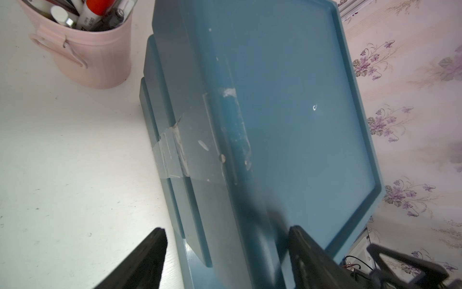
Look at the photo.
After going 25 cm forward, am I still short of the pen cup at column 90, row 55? Nope.
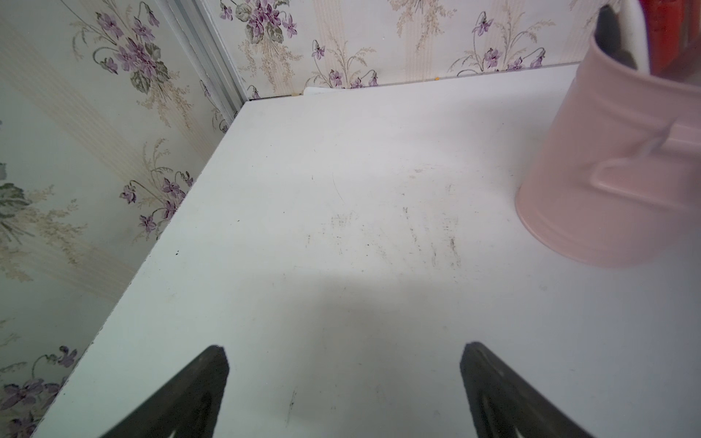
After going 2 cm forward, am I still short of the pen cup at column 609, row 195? Yep.
